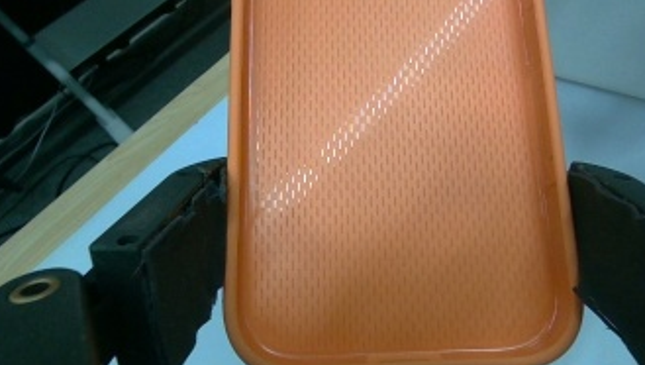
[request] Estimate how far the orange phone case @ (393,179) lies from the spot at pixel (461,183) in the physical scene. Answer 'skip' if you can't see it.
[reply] 15 mm
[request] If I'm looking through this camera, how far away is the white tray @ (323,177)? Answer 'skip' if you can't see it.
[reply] skip
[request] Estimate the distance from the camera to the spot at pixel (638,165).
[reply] 237 mm
